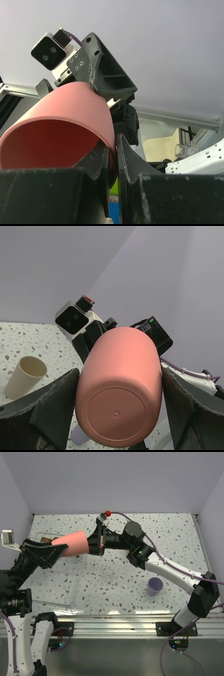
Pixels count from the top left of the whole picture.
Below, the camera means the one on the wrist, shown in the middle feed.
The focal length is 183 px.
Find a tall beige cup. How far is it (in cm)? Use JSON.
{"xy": [24, 376], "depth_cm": 51.4}
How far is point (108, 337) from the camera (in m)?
0.160
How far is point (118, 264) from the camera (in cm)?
98.9
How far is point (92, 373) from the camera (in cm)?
11.6
